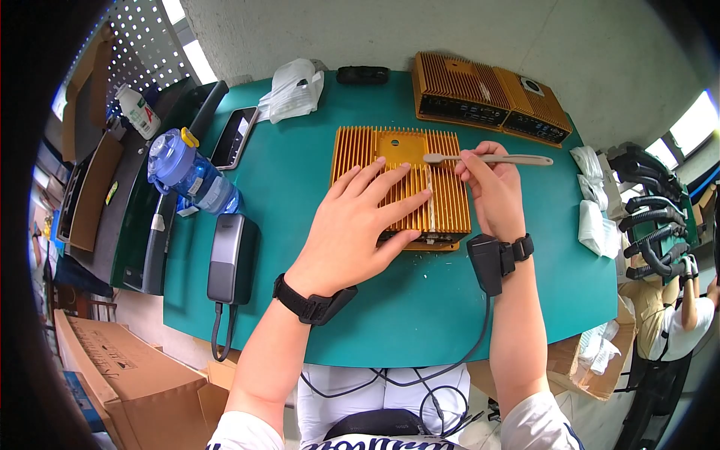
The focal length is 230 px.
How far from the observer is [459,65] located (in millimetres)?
384

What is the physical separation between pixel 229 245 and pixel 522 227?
38.2 centimetres

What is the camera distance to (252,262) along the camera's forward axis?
31.4 centimetres

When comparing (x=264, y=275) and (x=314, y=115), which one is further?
(x=314, y=115)

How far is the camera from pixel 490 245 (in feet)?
0.745

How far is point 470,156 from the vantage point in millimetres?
256

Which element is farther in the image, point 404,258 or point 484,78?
point 484,78

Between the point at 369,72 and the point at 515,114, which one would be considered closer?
the point at 515,114

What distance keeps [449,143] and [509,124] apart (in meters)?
0.215

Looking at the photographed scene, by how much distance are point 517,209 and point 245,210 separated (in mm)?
400

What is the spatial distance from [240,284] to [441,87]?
18.17 inches

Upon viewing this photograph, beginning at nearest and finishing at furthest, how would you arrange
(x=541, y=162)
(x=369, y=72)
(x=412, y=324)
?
(x=541, y=162), (x=412, y=324), (x=369, y=72)

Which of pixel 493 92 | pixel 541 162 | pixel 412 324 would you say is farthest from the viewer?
pixel 493 92

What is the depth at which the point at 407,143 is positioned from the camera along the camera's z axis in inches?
12.28

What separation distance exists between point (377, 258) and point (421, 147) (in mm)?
173

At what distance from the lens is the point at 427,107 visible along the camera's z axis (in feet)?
1.255

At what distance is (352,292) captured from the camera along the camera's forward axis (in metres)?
0.282

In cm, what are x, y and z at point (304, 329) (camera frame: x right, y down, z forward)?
(-8.7, 10.6, 23.1)

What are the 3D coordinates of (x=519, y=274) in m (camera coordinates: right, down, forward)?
(0.164, 0.048, 0.239)

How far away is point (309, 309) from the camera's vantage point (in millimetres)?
215

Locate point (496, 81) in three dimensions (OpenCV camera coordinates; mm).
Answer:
(242, -321, 365)

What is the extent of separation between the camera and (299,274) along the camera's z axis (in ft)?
0.737

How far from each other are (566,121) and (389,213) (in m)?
0.489
